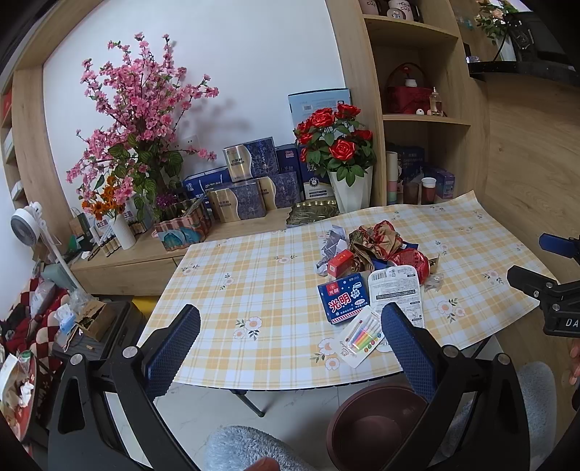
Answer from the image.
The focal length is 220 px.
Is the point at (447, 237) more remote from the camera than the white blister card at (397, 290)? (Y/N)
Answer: Y.
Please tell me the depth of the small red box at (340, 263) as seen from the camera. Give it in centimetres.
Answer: 43.9 cm.
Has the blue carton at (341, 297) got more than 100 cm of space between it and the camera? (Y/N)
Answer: N.
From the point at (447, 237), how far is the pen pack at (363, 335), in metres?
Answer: 0.459 m.
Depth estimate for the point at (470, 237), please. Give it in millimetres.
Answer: 549 mm.
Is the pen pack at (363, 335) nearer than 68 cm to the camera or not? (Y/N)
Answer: Y.
